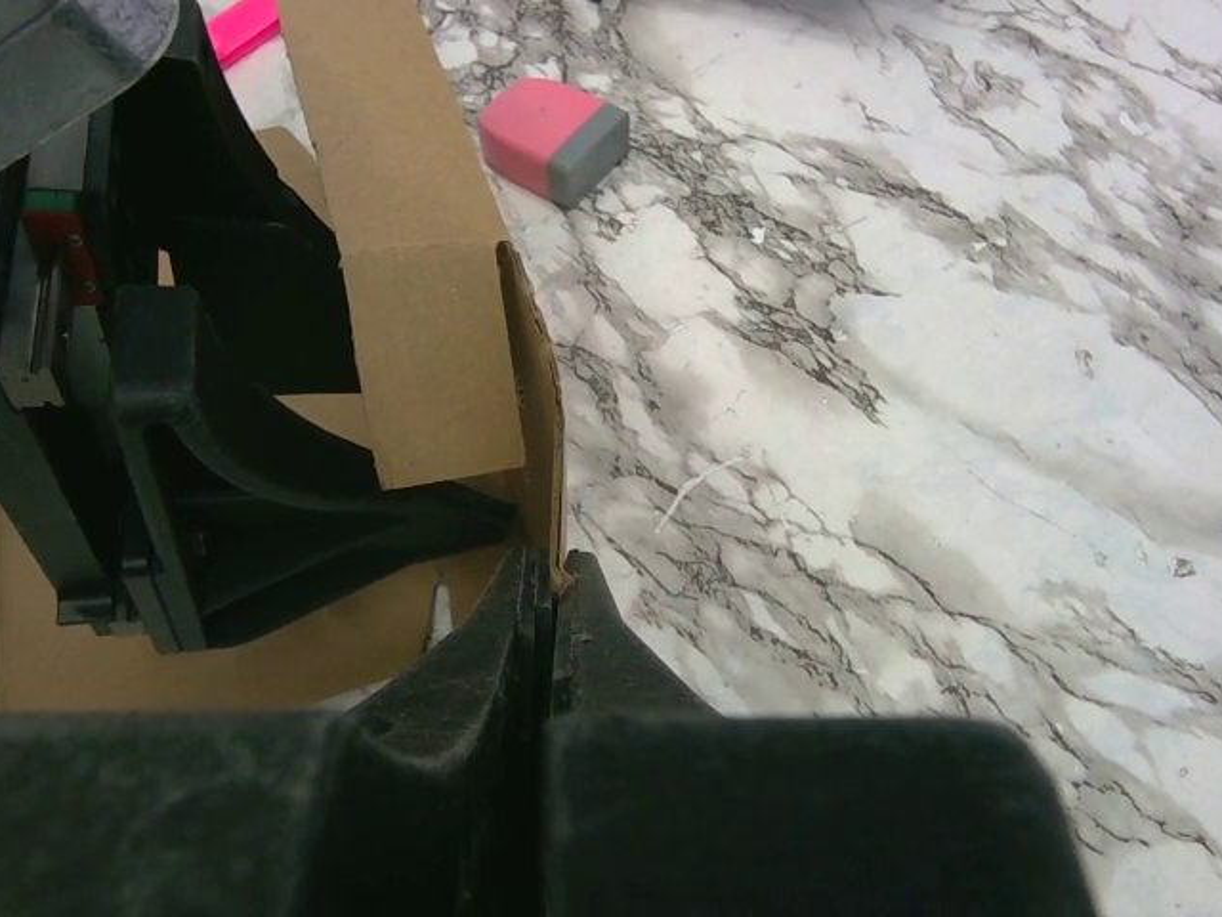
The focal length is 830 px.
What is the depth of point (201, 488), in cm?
14.0
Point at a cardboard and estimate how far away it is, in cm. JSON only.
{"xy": [451, 411], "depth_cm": 14.4}
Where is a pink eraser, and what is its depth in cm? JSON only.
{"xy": [552, 128], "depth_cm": 32.3}
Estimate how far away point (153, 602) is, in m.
0.154
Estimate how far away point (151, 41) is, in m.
0.091
